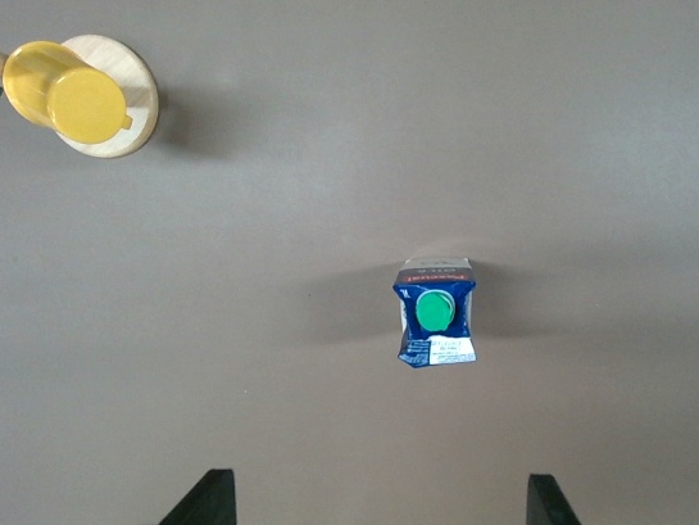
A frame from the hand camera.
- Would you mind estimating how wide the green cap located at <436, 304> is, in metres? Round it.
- I'd estimate 0.03 metres.
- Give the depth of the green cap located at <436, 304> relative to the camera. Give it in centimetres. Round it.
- Looks like 41 centimetres.
